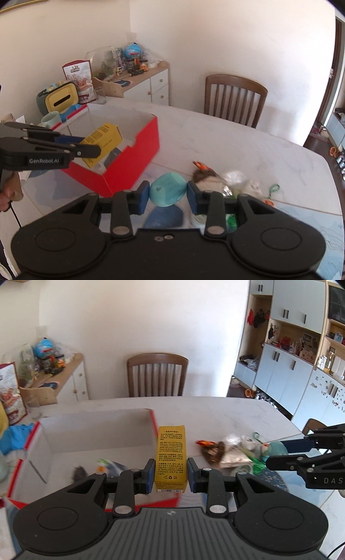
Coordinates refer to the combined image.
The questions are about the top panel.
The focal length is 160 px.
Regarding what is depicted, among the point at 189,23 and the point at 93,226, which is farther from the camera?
the point at 189,23

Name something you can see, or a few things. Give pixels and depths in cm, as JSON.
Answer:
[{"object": "teal pebble", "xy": [168, 192], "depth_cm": 13.0}, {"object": "red box", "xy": [129, 155], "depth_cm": 32.2}]

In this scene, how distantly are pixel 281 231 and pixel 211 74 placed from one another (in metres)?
1.23

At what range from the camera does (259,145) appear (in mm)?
469

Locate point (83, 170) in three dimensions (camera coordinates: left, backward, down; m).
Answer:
(0.165, -0.276, 0.044)

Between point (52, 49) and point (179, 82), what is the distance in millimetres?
973

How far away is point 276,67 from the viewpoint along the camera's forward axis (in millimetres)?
840

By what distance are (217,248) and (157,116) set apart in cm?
58.4

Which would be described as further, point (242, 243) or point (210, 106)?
point (210, 106)

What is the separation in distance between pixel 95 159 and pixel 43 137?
0.301ft

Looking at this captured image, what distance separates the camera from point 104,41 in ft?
2.94

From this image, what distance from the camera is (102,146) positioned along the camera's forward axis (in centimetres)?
22.8

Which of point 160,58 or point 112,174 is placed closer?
point 112,174

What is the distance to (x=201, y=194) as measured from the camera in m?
0.10

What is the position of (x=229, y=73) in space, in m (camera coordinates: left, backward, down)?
(-0.445, -1.030, -0.536)

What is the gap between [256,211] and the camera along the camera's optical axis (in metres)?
0.07

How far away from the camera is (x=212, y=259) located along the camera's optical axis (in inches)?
1.64

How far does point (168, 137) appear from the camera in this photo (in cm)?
50.8
